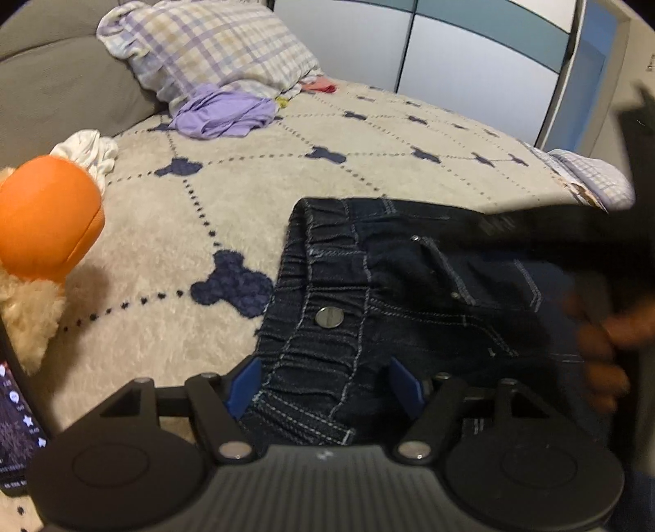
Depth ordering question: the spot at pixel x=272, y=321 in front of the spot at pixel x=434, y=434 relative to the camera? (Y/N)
N
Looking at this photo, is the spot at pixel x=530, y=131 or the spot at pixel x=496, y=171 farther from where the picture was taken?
The spot at pixel x=530, y=131
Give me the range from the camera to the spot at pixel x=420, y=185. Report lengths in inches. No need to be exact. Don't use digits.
Fifteen inches
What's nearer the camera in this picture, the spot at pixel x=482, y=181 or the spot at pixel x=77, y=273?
The spot at pixel x=77, y=273
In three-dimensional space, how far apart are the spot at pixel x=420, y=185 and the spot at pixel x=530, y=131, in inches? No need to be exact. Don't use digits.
Sixty inches
